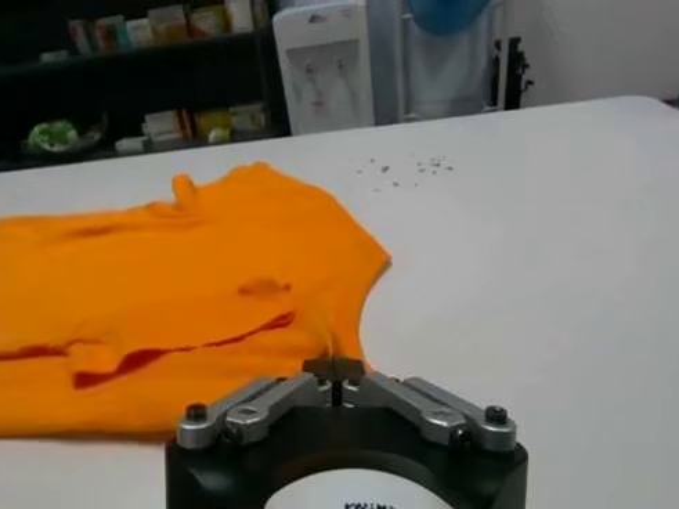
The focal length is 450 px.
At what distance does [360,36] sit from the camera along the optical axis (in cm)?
144.1

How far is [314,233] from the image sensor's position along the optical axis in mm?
405

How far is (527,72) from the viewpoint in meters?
1.817

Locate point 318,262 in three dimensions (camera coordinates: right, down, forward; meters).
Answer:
(-0.018, 0.006, 0.367)

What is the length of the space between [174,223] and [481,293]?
305 mm

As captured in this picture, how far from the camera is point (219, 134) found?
1765 millimetres

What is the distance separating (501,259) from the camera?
34.7 cm

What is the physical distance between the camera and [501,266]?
0.338m

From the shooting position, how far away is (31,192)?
0.602 metres

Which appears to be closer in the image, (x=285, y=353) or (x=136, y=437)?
(x=136, y=437)

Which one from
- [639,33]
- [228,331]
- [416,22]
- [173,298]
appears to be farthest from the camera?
[639,33]

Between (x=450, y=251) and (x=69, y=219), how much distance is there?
0.418 meters

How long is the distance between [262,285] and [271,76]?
5.432 ft

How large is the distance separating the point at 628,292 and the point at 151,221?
1.371ft

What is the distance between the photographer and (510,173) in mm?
463

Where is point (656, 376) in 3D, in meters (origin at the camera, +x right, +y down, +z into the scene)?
(0.164, 0.064, 0.245)

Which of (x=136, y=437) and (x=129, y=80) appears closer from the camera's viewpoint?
(x=136, y=437)

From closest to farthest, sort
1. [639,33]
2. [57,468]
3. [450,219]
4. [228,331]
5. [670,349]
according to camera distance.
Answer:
[57,468], [670,349], [228,331], [450,219], [639,33]

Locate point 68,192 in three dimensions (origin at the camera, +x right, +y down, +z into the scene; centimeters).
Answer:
(-36.4, -8.2, 58.1)

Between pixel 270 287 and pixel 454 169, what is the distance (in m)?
0.255

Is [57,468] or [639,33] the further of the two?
[639,33]

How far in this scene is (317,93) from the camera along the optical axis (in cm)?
156.6

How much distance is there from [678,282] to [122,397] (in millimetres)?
354
